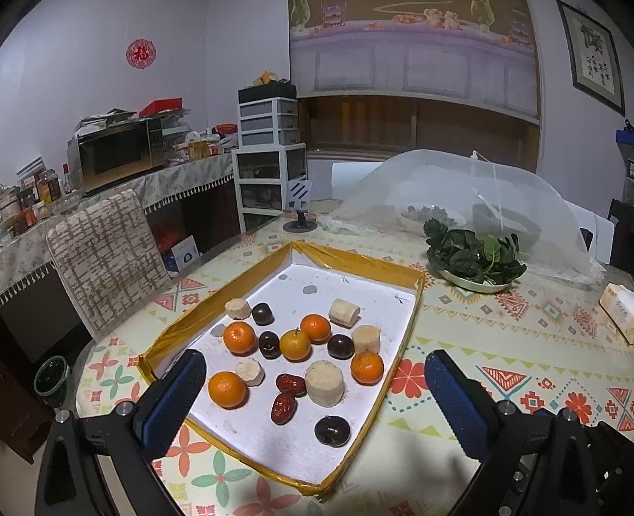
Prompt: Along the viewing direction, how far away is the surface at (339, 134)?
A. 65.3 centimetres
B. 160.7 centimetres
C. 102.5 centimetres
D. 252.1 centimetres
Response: B. 160.7 centimetres

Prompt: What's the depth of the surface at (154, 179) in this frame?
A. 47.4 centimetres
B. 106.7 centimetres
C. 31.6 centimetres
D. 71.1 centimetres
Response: B. 106.7 centimetres

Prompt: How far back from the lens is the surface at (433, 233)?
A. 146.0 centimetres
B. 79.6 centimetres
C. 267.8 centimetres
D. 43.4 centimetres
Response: D. 43.4 centimetres

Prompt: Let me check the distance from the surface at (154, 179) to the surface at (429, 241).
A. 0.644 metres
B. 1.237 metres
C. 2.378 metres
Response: B. 1.237 metres

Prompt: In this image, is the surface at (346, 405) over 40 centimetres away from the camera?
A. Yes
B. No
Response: B. No

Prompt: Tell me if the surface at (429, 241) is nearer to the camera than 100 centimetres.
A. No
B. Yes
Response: B. Yes

